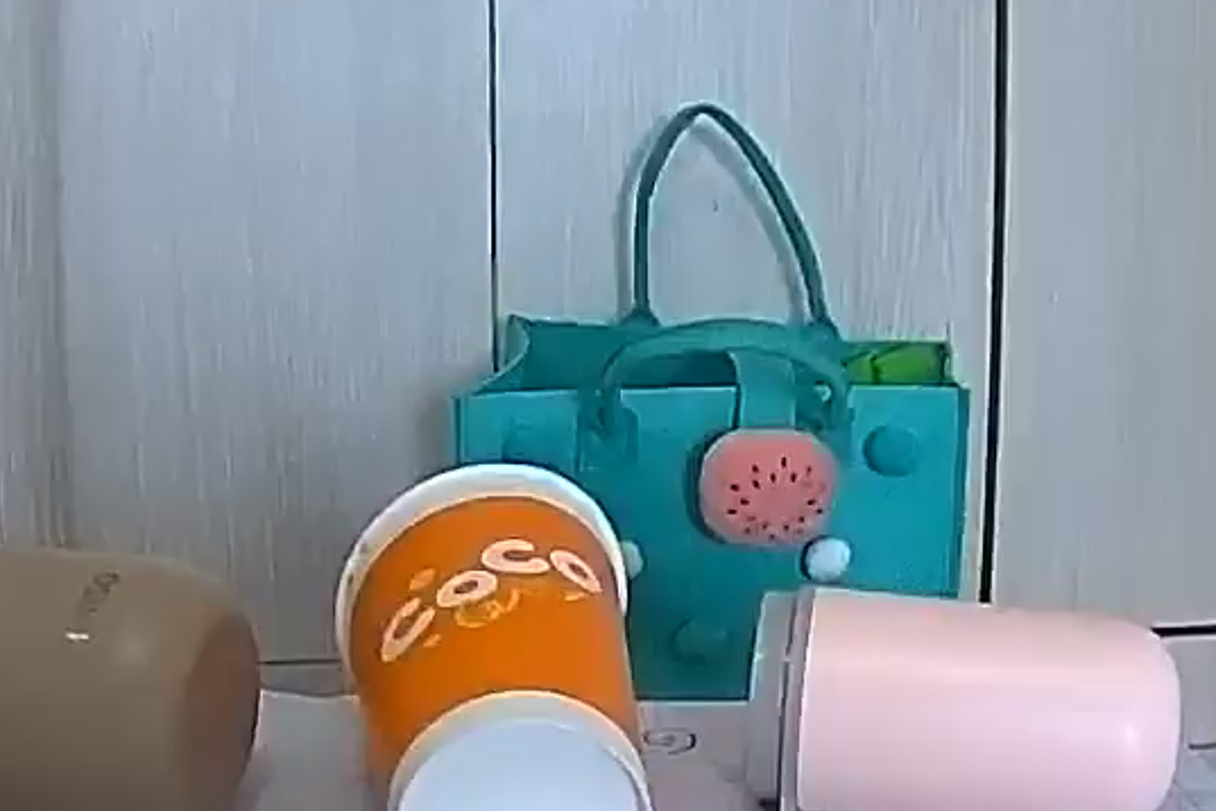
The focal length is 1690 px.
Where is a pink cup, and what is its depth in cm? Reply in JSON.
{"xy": [968, 721], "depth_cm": 44.3}
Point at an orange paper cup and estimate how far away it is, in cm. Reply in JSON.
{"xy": [503, 721], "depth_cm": 37.5}
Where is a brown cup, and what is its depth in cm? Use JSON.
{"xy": [37, 696], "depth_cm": 40.5}
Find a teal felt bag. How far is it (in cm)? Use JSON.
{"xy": [716, 481], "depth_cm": 95.8}
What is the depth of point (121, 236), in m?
1.090
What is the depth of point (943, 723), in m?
0.443
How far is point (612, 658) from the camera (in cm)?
42.2
